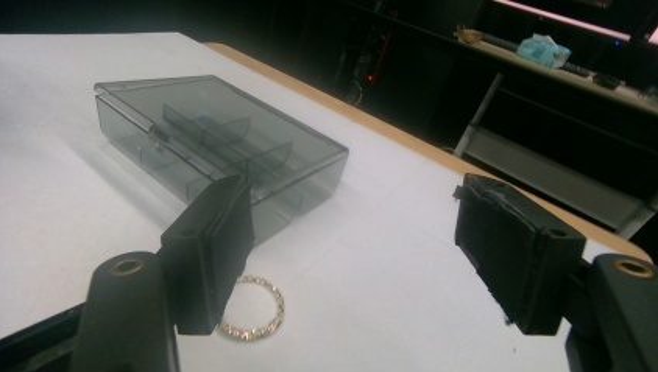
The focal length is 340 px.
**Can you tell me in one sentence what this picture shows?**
A black two-fingered gripper is held open over a white-covered table with a clear grey plastic compartment box and a sparkly ring-shaped item on it.

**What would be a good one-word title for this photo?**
Gripper

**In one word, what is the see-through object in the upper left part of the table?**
Box

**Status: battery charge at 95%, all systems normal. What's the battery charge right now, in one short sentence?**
The battery charge is at 95%.

**Depth-wise, the point at [498, 83] or the crumpled pale blue cloth at [546, 52]: which comes first?**
The crumpled pale blue cloth at [546, 52].

